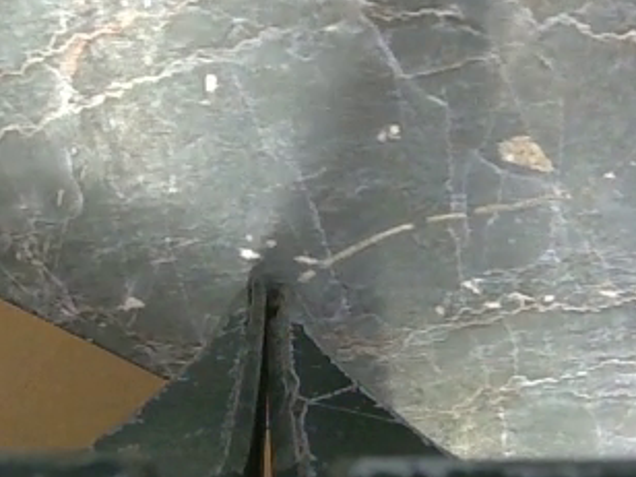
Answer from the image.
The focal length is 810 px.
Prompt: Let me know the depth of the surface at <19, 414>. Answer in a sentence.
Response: It's about 13.5 centimeters away.

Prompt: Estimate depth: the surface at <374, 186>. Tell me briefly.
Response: About 13.8 centimeters from the camera.

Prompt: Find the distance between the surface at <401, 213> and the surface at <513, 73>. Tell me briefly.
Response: About 3.0 centimeters apart.

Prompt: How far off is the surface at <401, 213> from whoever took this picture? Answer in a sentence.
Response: Its depth is about 14.0 centimeters.

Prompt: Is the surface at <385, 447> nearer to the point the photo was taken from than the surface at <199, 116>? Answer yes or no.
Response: yes

